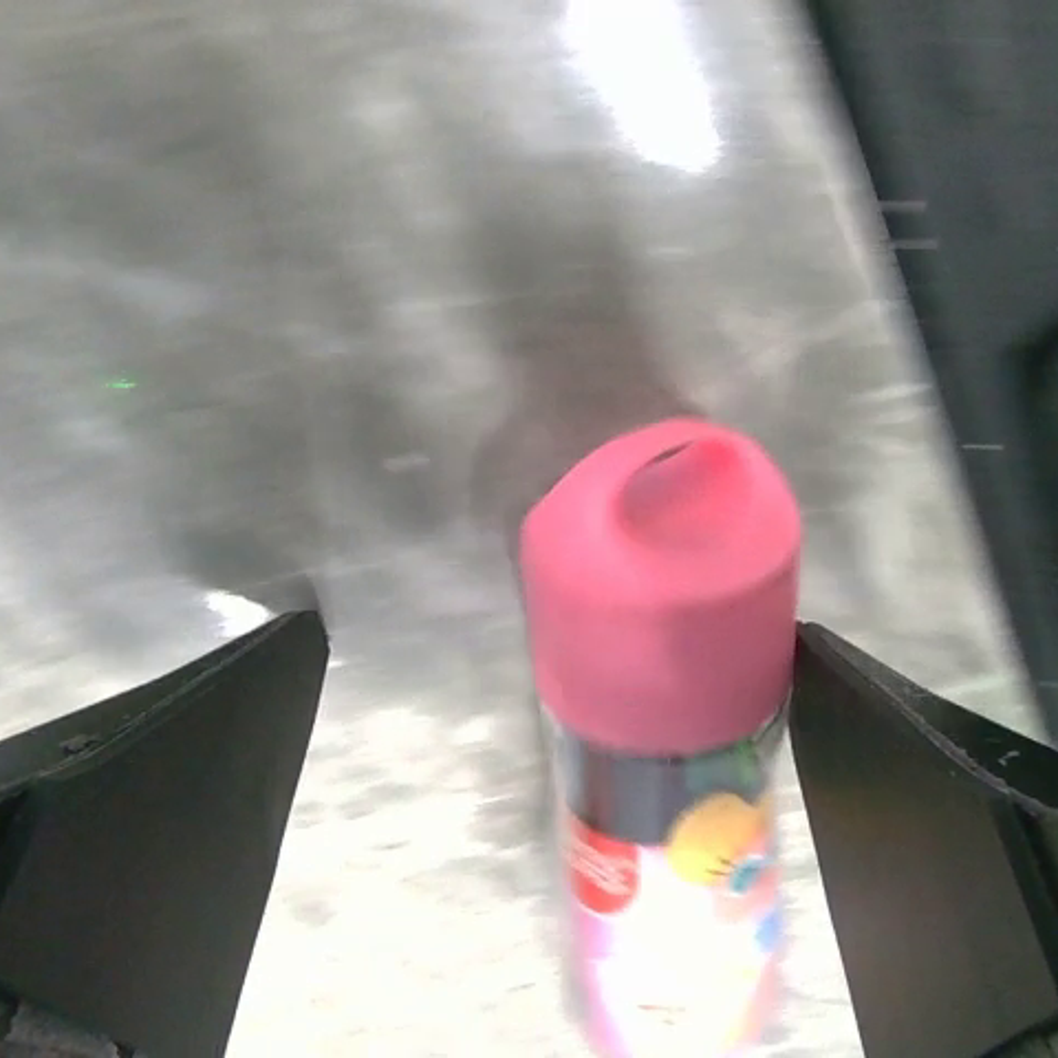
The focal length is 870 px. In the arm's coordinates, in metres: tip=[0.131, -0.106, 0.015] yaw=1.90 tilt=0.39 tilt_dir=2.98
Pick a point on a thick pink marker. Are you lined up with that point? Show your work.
Thick pink marker: at (660, 585)
Going straight down, the gripper lands at: (551, 637)
Error right in the image ≈ 0.013 m
Error up in the image ≈ 0.021 m
Image right, in the arm's axes = (cos(yaw), sin(yaw)) = (cos(1.90), sin(1.90)) = (-0.323, 0.946)
Image up, in the arm's axes = (-sin(yaw), cos(yaw)) = (-0.946, -0.323)
Move = error right × image right + error up × image up = 0.013 × (-0.323, 0.946) + 0.021 × (-0.946, -0.323) = (-0.024, 0.006) m
Target = tip + move = (0.131, -0.106) + (-0.024, 0.006) = (0.107, -0.100) m
Distance to move = √((-0.024)² + 0.006²) = 0.025 m
Lined up (within 0.02 m)? 0.025 ≥ 0.02, so no
